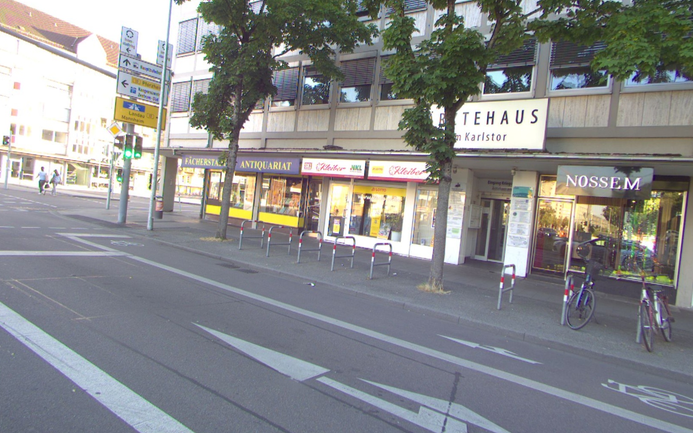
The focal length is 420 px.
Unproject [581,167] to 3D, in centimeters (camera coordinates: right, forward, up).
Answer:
(551, 1017, 111)

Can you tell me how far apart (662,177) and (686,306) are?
296 cm

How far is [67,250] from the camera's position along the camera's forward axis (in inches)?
342

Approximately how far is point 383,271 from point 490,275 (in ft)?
10.6

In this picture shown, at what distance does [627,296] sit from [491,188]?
17.4ft

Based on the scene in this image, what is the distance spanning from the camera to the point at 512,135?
1087cm

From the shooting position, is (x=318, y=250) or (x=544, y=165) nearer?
(x=544, y=165)

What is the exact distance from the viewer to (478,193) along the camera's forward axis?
15.3 m

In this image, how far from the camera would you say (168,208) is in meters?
22.2

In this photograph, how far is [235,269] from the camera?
942cm

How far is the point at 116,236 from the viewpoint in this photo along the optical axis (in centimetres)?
1205

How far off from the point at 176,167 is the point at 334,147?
12.2 m

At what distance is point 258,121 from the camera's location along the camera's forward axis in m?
18.3

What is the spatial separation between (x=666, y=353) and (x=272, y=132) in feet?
48.8

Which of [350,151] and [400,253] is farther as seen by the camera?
[350,151]

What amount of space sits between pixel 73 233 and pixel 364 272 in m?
8.24

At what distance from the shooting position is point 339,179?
54.5 feet

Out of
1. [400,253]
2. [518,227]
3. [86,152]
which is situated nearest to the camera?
[518,227]

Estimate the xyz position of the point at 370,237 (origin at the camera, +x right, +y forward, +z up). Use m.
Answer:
(0.85, 15.16, -0.72)

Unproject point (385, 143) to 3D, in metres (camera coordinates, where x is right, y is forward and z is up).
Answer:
(1.35, 14.90, 2.48)

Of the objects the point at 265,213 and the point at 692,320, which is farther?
the point at 265,213

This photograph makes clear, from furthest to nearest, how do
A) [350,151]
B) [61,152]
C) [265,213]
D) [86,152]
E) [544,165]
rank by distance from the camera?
[86,152]
[61,152]
[265,213]
[350,151]
[544,165]

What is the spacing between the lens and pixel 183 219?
63.2 ft
